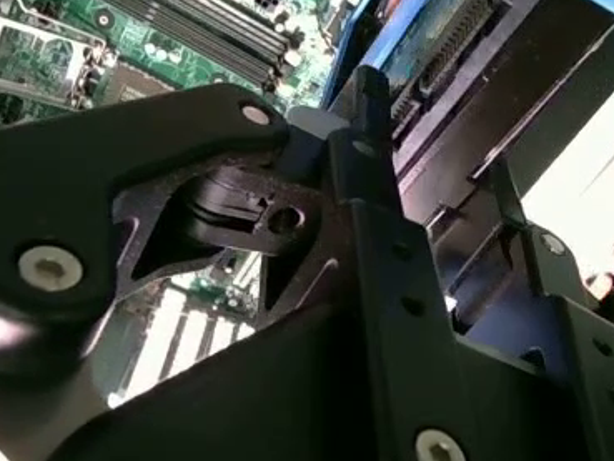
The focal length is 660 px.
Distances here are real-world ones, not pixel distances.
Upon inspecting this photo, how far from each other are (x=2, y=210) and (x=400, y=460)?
48mm

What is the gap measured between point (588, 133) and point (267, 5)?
22.8 cm

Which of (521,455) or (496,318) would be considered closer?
(521,455)

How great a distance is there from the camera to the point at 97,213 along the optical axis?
0.078 m

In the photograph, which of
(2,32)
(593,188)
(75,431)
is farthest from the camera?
(593,188)

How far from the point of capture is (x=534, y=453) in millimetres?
81

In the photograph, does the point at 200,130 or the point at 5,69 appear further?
the point at 5,69

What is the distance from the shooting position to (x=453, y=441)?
0.226 ft

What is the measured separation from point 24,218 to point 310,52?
33.5 cm

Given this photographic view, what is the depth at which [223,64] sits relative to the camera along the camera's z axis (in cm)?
39.8

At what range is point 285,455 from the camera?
0.225 ft

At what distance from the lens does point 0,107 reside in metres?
0.430

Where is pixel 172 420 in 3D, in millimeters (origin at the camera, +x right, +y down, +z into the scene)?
(-13, 18, 67)

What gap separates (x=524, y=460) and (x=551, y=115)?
185 millimetres

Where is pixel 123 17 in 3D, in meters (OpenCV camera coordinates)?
(-0.107, -0.125, 0.391)

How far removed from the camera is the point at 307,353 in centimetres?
8.0

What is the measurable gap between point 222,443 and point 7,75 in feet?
1.317

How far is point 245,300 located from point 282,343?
43.0 centimetres

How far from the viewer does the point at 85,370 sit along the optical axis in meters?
0.076

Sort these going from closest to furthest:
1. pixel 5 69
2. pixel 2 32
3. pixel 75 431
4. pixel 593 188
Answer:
pixel 75 431 < pixel 2 32 < pixel 5 69 < pixel 593 188

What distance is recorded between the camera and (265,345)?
0.079m

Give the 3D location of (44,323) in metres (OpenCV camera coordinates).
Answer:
(-0.025, 0.009, 0.067)

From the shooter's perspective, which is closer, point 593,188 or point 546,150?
point 546,150
